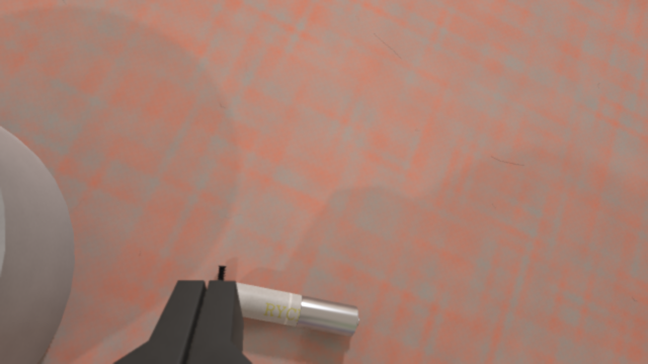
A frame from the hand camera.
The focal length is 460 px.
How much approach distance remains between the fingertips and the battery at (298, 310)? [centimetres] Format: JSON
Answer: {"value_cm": 1.8}
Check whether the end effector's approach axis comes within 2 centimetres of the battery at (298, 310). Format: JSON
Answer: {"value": false}
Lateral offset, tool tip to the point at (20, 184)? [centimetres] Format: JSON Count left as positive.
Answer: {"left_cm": 5.1}
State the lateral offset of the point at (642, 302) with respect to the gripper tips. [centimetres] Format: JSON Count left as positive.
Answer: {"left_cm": -16.0}
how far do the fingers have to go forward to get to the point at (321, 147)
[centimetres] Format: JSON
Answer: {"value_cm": 7.3}
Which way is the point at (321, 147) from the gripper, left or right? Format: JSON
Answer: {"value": "right"}
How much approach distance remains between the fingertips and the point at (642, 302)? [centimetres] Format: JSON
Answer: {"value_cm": 4.5}
